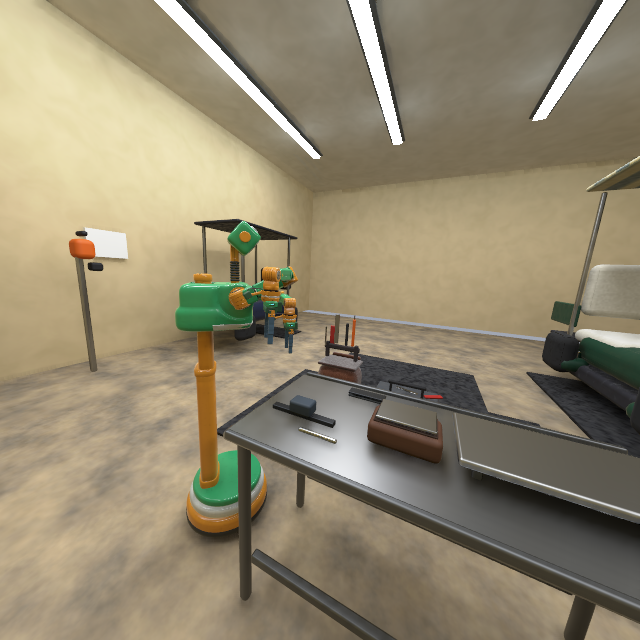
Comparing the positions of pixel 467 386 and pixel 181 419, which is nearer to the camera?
pixel 181 419

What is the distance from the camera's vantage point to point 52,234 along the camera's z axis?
2.82 meters

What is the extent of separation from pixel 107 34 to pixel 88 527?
5.04m

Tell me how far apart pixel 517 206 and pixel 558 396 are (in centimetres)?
531.9

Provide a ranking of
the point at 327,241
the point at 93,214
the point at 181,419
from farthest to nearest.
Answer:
1. the point at 327,241
2. the point at 93,214
3. the point at 181,419

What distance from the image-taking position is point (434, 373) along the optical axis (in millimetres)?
3345

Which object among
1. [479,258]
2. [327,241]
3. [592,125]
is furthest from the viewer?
[327,241]

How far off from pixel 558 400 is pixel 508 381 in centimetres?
57.1

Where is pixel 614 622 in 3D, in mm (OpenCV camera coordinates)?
(1173, 1205, 956)

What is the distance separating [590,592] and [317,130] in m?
5.96

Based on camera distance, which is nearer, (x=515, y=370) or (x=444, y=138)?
(x=515, y=370)

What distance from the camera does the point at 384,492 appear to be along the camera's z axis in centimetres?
60.2

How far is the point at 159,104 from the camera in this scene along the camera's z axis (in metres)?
3.67

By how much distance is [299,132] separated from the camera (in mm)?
4647

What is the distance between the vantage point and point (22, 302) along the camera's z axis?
268.1 centimetres

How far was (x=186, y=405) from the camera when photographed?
232.3 centimetres

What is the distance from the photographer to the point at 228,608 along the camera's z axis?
3.092 ft

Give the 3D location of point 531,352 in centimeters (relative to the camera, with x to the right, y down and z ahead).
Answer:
(417.0, 64.1, 473.2)

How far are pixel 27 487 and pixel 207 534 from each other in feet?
3.92

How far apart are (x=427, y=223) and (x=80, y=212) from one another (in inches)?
289.04

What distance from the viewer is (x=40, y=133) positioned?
2.65 m

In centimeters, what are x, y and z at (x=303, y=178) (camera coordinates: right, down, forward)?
(-48.3, -414.4, 702.8)

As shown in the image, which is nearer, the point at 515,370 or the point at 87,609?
the point at 87,609
